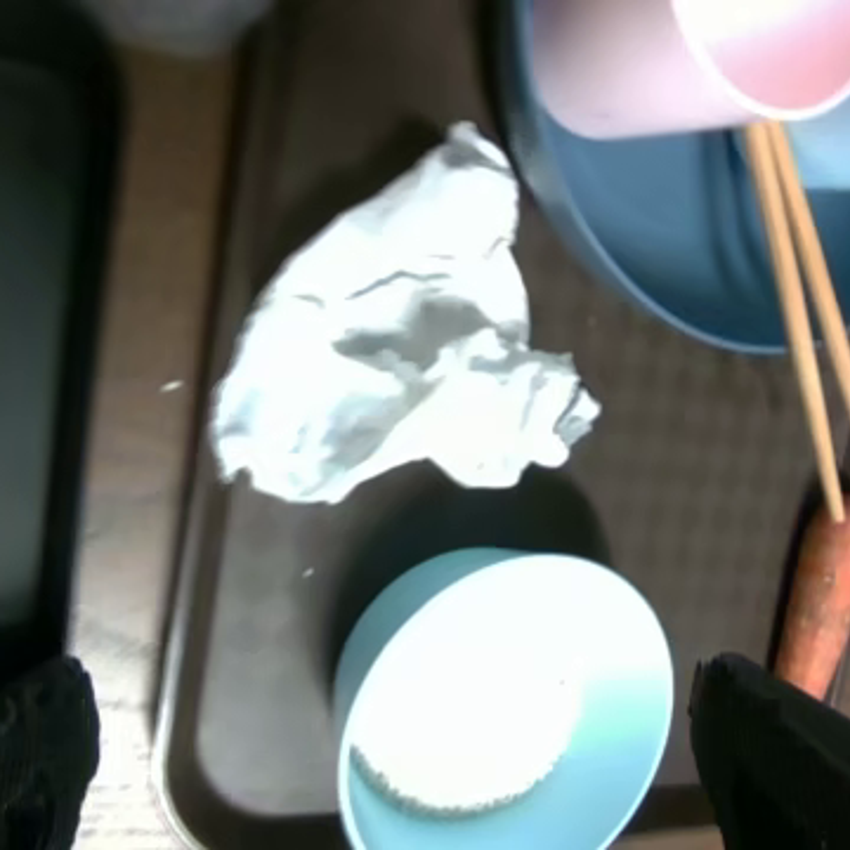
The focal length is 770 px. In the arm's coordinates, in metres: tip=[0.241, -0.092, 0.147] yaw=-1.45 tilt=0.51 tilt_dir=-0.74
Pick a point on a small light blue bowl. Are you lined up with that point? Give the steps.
Small light blue bowl: at (574, 811)
Spot straight below the gripper: (191, 473)
Gap right in the picture ≈ 0.125 m
Gap up in the picture ≈ -0.125 m
Picture right, in the arm's axes = (cos(yaw), sin(yaw)) = (cos(-1.45), sin(-1.45)) = (0.121, -0.993)
Picture up, in the arm's axes = (-sin(yaw), cos(yaw)) = (0.993, 0.121)
Move = gap right × picture right + gap up × picture up = 0.125 × (0.121, -0.993) + (-0.125) × (0.993, 0.121) = (-0.109, -0.139) m
Target = tip + move = (0.241, -0.092) + (-0.109, -0.139) = (0.132, -0.231) m
Length of the move = √((-0.109)² + (-0.139)²) = 0.177 m
Lined up (within 0.02 m)? 0.177 ≥ 0.02, so no
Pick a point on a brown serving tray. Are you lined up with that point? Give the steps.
Brown serving tray: at (674, 499)
Spot straight below the gripper: (191, 473)
Gap right in the picture ≈ 0.190 m
Gap up in the picture ≈ -0.023 m
Picture right, in the arm's axes = (cos(yaw), sin(yaw)) = (cos(-1.45), sin(-1.45)) = (0.121, -0.993)
Picture up, in the arm's axes = (-sin(yaw), cos(yaw)) = (0.993, 0.121)
Move = gap right × picture right + gap up × picture up = 0.190 × (0.121, -0.993) + (-0.023) × (0.993, 0.121) = (0.000, -0.191) m
Target = tip + move = (0.241, -0.092) + (0.000, -0.191) = (0.241, -0.283) m
Length of the move = √(0.000² + (-0.191)²) = 0.191 m
Lined up (within 0.02 m)? 0.191 ≥ 0.02, so no
